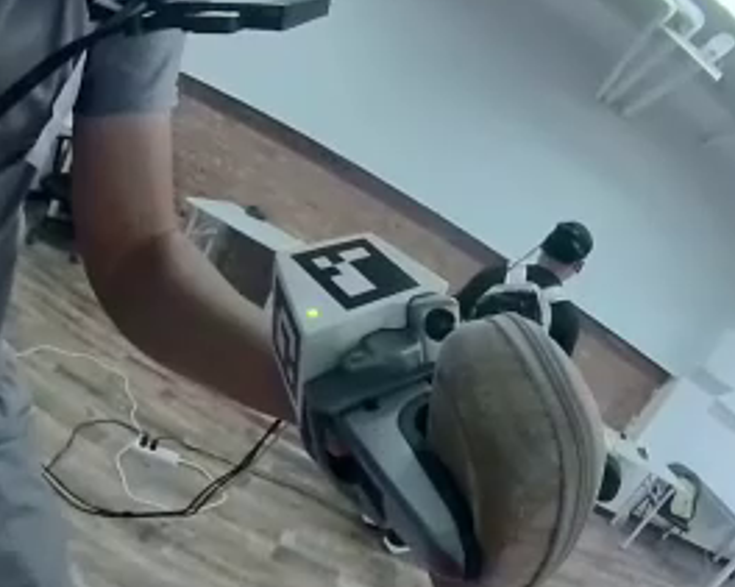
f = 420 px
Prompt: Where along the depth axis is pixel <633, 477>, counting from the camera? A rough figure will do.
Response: Somewhere near 309 centimetres.

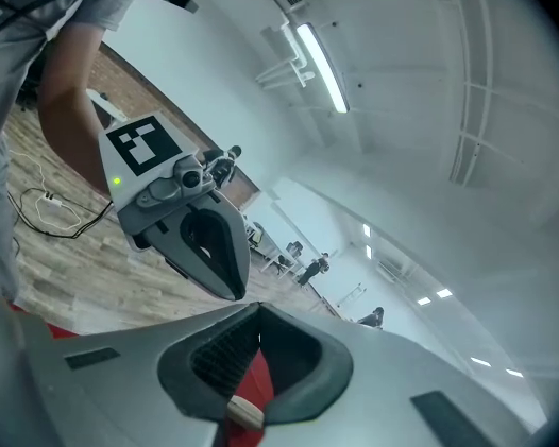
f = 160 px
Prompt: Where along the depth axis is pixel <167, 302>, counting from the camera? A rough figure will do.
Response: Somewhere near 134 centimetres.

